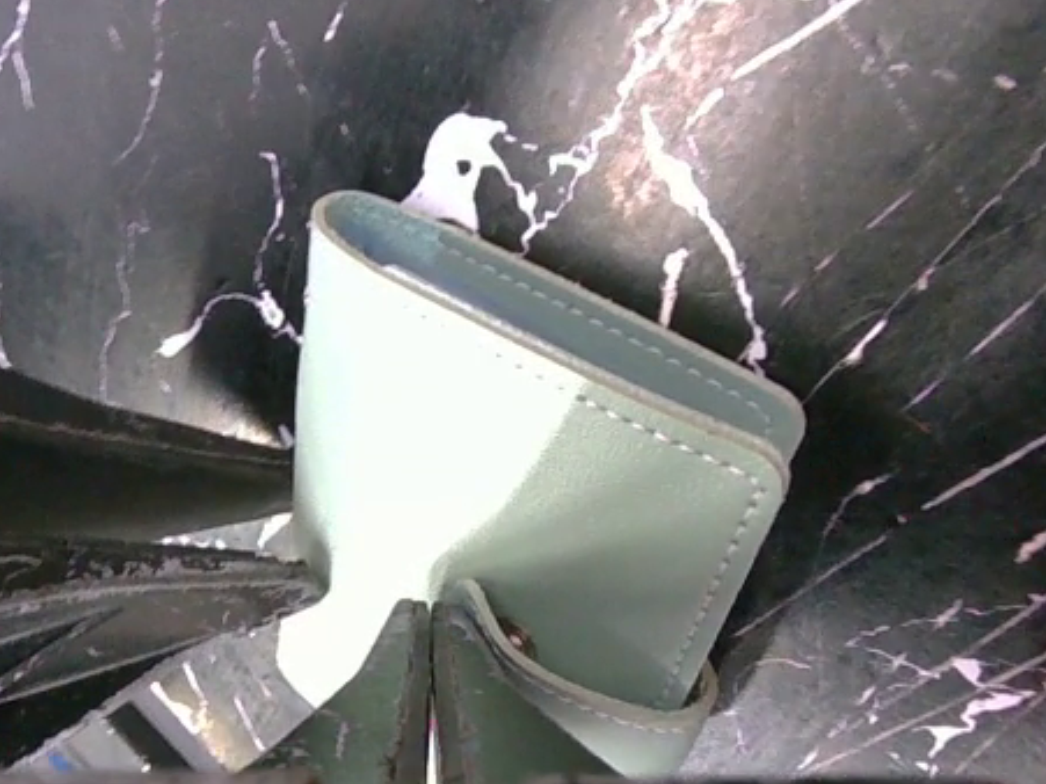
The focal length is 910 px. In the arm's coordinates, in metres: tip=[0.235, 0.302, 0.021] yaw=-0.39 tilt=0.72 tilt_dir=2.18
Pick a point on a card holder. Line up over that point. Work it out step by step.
Card holder: at (509, 485)
Spot straight below the gripper: (492, 579)
Gap right in the picture ≈ 0.016 m
Gap up in the picture ≈ 0.032 m
Picture right, in the arm's axes = (cos(yaw), sin(yaw)) = (cos(-0.39), sin(-0.39)) = (0.925, -0.380)
Picture up, in the arm's axes = (-sin(yaw), cos(yaw)) = (0.380, 0.925)
Move = gap right * picture right + gap up * picture up = 0.016 * (0.925, -0.380) + 0.032 * (0.380, 0.925) = (0.027, 0.024) m
New position = tip + move = (0.235, 0.302) + (0.027, 0.024) = (0.262, 0.326) m
Length of the move = sqrt(0.027^2 + 0.024^2) = 0.036 m
Lined up to begin with (within 0.02 m)? 0.036 >= 0.02, so no
